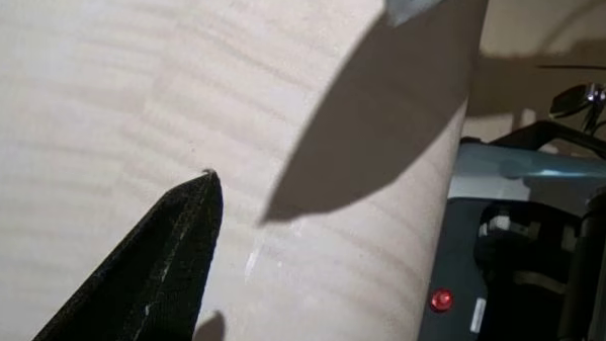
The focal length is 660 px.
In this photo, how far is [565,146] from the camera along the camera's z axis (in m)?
0.942

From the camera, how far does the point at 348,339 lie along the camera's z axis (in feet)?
0.815

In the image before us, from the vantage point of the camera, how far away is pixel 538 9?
1250mm

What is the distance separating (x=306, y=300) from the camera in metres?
0.250

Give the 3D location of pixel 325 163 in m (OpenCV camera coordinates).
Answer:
(0.010, -0.003, 0.268)

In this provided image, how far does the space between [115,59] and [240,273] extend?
99 millimetres

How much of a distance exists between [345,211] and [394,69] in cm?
6.8

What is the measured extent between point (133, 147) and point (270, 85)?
6.0 centimetres

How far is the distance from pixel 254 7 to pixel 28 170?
11.1 cm

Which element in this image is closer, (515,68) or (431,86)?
(431,86)

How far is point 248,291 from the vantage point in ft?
0.816

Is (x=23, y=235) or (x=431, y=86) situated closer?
(x=23, y=235)

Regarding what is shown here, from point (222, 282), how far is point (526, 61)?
109.3 centimetres

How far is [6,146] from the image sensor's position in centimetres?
25.8

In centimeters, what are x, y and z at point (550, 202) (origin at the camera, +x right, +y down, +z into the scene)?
(34.1, 4.3, 86.3)

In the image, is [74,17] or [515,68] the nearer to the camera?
[74,17]

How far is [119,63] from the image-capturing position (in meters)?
0.273

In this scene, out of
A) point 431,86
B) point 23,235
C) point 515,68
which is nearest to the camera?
point 23,235

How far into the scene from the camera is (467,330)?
0.801 m

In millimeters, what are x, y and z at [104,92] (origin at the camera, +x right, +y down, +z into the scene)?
(-76, -30, 269)

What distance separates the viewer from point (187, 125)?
268 mm

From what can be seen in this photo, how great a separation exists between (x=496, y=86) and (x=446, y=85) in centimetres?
95.4

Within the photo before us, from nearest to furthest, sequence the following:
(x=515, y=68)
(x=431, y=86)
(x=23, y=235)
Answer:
(x=23, y=235)
(x=431, y=86)
(x=515, y=68)
